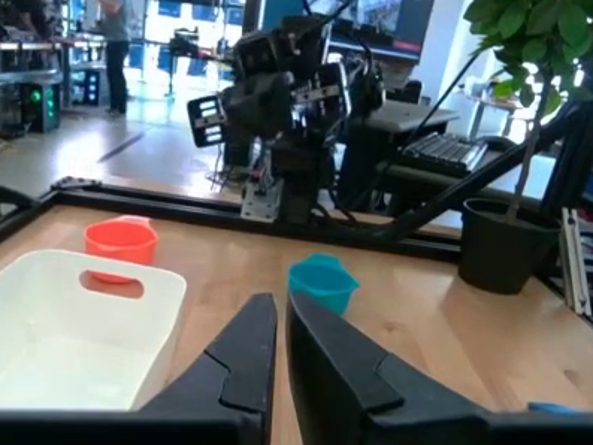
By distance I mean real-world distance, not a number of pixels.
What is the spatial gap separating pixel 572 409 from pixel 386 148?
634mm

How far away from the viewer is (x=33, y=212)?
622 millimetres

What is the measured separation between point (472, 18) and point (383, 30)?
2.671 feet

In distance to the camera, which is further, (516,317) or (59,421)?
(516,317)

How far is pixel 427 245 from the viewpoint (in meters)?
0.733

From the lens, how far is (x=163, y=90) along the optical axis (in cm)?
471.3

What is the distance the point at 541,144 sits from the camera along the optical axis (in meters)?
0.682

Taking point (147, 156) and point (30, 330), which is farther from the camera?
point (147, 156)

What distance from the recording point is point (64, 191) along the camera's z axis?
2.303 feet

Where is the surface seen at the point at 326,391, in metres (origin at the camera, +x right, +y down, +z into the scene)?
(0.004, 0.026, 0.074)

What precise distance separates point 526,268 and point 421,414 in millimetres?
651

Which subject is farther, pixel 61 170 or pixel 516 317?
pixel 61 170

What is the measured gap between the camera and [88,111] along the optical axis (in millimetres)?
4941

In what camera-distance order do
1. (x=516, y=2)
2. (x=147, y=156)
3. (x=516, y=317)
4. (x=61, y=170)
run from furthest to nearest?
(x=147, y=156) → (x=61, y=170) → (x=516, y=317) → (x=516, y=2)

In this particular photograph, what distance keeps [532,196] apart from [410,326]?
1.065ft

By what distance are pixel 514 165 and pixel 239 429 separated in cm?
70.5

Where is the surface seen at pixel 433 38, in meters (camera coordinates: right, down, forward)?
(0.395, -0.540, 1.492)

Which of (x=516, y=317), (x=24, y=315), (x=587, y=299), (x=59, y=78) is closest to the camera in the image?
(x=24, y=315)

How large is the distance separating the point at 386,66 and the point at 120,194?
0.927m

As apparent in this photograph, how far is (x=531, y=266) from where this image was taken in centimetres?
65.1

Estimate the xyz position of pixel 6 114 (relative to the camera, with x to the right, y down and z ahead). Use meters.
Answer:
(-2.536, -0.955, 3.958)

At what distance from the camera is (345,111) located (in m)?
0.527

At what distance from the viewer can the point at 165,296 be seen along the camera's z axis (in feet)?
1.253
